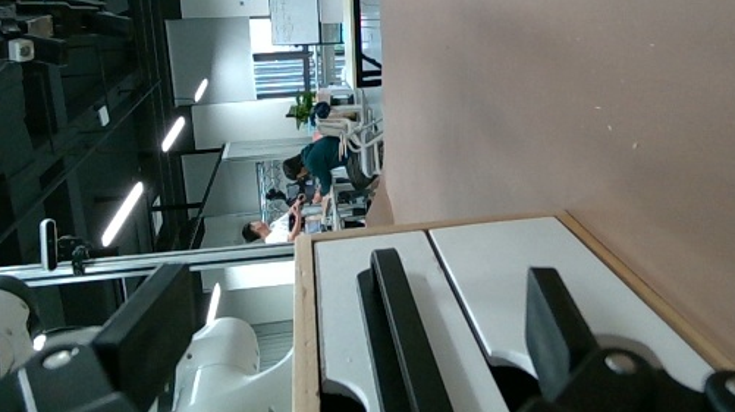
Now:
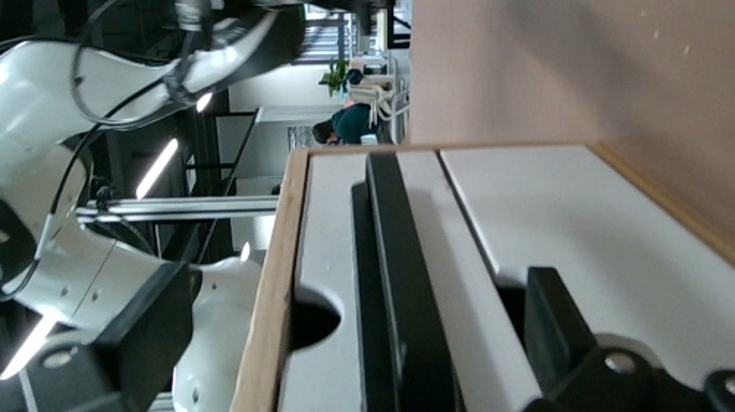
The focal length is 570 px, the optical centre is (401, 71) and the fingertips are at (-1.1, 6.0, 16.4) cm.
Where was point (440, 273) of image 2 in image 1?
[444, 359]
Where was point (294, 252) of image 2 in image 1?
[316, 348]
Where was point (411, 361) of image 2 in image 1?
out of view
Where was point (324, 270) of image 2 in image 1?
[345, 363]
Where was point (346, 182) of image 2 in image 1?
[351, 270]
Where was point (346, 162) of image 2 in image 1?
[348, 247]
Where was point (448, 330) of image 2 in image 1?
out of view
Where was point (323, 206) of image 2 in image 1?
[334, 296]
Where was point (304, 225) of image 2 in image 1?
[320, 318]
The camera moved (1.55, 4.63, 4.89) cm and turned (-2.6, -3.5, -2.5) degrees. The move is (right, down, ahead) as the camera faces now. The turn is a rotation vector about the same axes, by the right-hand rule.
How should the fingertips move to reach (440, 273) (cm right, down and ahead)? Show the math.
Match in image 1: (444, 359)
Lens distortion: small
With the camera's turn undone = (444, 359) rotated by (2.6, 3.5, 2.5) degrees = (466, 331)
Shift in y = 331 - 273 = 58 px
Pixels from centre = 331 - 71 = 260 px
Depth = (focal length · move down - pixels from centre · move ahead) / shift = (570 · 4.63 - 260 · 4.89) / 58 = (2639.1 - 1271.4) / 58 = 1367.7 / 58 = 23.6 cm
Right of the camera = (x - centre x) · depth / focal length = (440 - 401) · 23.6 / 570 = 1.6 cm
Down from the camera = (y - centre y) · depth / focal length = (273 - 71) · 23.6 / 570 = 8.4 cm
From the fingertips = (right, down, depth) - fingertips = (1.6, 8.4, 23.6) - (-1.1, 6.0, 16.4) = (2.7, 2.4, 7.2) cm
Between the fingers? no
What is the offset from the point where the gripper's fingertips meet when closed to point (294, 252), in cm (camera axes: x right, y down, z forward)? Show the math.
Match in image 1: (316, 348)
Lens distortion: small
With the camera's turn undone = (316, 348) rotated by (2.6, 3.5, 2.5) degrees = (342, 312)
Shift in y = 312 - 252 = 60 px
Pixels from centre = 312 - 71 = 241 px
Depth = (focal length · move down - pixels from centre · move ahead) / shift = (570 · 4.63 - 241 · 4.89) / 60 = (2639.1 - 1178.49) / 60 = 1460.61 / 60 = 24.3 cm
Right of the camera = (x - centre x) · depth / focal length = (294 - 401) · 24.3 / 570 = -4.6 cm
Down from the camera = (y - centre y) · depth / focal length = (252 - 71) · 24.3 / 570 = 7.7 cm
From the fingertips = (right, down, depth) - fingertips = (-4.6, 7.7, 24.3) - (-1.1, 6.0, 16.4) = (-3.5, 1.7, 7.9) cm
Between the fingers? no
